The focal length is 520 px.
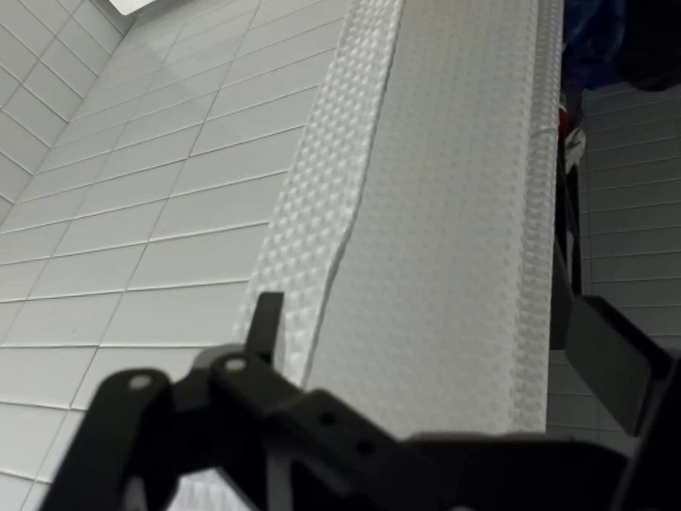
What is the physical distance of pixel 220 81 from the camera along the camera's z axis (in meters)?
0.85

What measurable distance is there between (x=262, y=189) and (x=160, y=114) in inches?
15.01

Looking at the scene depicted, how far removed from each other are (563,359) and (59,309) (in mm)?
1135

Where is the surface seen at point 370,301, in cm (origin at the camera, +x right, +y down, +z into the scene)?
(1.6, 2.5, 28.6)

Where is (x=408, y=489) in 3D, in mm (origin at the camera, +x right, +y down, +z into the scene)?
(9, 32, 72)

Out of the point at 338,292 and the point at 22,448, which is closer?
the point at 338,292

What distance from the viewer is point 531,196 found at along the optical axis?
395mm

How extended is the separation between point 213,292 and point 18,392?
30.2 centimetres

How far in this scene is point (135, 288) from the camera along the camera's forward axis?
63.9 centimetres

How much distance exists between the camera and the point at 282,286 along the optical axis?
0.728ft

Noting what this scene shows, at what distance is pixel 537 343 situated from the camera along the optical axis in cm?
32.9

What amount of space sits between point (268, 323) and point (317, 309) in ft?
0.19

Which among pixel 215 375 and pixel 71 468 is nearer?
pixel 71 468

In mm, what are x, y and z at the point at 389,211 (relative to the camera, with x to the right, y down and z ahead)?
(29, -26, 310)

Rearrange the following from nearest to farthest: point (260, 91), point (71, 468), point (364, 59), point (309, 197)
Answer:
point (71, 468)
point (309, 197)
point (364, 59)
point (260, 91)

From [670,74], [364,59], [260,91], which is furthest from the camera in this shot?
[670,74]

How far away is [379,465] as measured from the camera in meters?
0.08

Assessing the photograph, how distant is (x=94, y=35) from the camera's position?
1.20 meters

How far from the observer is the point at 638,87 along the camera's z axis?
1657 mm

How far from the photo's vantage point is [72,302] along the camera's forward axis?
694 millimetres

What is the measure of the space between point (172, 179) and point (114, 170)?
0.589 feet

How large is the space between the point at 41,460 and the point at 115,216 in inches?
13.91

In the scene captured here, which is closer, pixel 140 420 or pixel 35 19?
pixel 140 420
